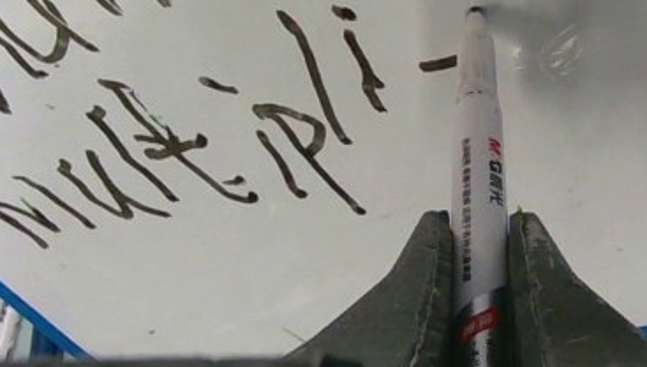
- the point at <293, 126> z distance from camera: 20.3 centimetres
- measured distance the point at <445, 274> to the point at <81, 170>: 15.2 centimetres
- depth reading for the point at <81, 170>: 23.4 centimetres
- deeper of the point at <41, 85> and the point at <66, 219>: The point at <66, 219>
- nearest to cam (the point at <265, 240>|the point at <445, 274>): The point at <445, 274>
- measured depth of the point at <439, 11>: 16.9 centimetres
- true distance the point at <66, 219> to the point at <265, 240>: 6.2 centimetres
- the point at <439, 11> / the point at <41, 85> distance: 10.9 centimetres
